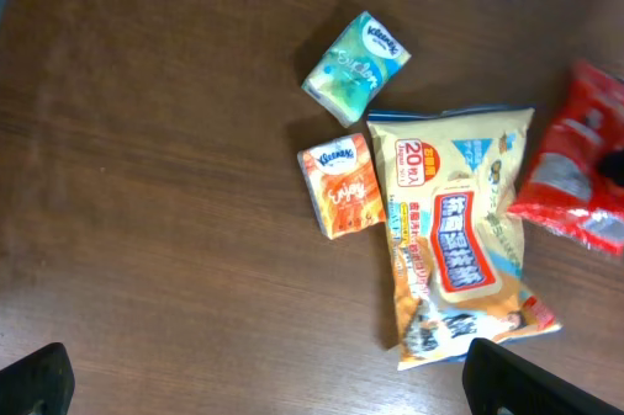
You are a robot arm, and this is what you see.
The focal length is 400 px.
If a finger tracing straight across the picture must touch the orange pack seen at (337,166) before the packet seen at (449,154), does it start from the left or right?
Left
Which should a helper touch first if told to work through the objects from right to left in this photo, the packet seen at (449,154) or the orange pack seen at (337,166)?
The packet
